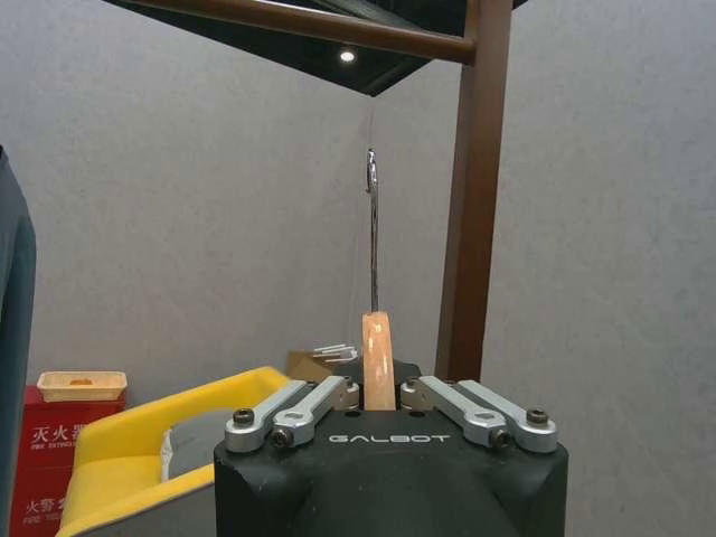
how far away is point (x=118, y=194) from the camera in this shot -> 1602 millimeters
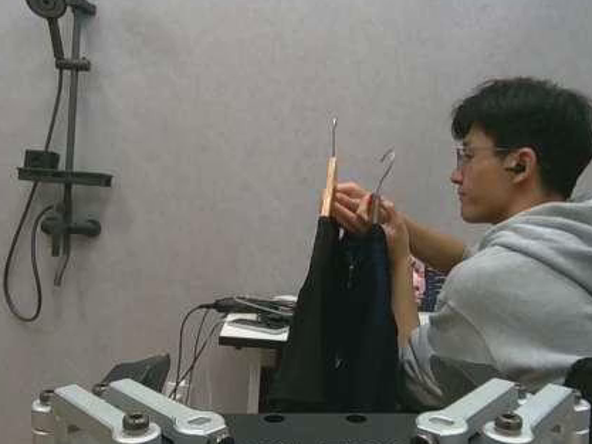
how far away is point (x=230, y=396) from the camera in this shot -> 1855 millimeters
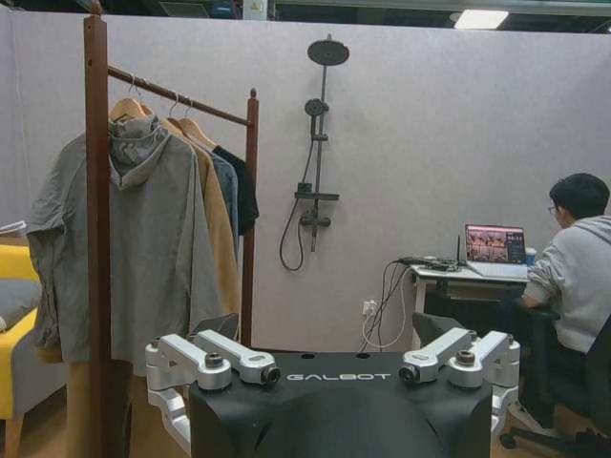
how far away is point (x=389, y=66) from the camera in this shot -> 2299 millimeters
